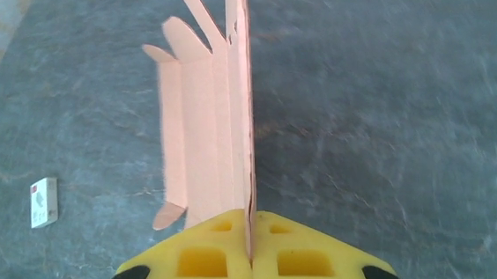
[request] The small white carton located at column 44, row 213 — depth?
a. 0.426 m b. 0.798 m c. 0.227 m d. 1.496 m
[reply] a.
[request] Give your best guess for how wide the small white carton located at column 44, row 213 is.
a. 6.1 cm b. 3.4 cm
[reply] b.
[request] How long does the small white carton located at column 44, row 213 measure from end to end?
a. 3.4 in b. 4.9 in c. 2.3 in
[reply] c.
